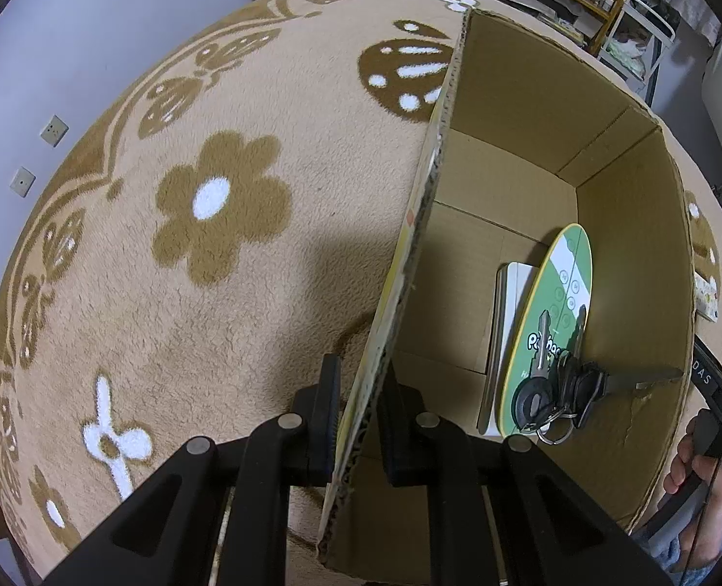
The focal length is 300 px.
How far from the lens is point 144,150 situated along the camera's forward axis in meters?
0.202

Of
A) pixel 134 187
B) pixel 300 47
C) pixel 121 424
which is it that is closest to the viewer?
pixel 121 424

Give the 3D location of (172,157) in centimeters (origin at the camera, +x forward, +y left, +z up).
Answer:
(19.5, 15.8, 11.2)

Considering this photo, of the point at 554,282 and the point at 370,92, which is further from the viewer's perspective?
the point at 370,92

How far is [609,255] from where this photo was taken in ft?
0.478

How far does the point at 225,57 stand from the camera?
9.00 inches

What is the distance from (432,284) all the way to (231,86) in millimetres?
250

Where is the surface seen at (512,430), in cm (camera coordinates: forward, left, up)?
(14.0, -8.5, -7.7)

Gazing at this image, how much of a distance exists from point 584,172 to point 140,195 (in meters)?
0.358

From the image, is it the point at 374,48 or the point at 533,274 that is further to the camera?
the point at 374,48

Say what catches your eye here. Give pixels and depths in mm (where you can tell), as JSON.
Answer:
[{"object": "open cardboard box", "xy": [617, 240]}, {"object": "green oval card", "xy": [549, 319], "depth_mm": 150}, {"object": "white booklet", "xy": [511, 309], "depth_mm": 159}, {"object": "beige flower-patterned rug", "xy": [224, 202], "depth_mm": 185}]

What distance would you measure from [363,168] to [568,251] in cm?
14.6

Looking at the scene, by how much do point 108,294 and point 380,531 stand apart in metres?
0.257

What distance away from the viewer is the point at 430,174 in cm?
7.1

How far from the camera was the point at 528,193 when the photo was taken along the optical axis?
18.8 cm

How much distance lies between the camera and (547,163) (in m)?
0.184

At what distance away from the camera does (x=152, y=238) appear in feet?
0.591

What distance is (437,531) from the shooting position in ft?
0.150
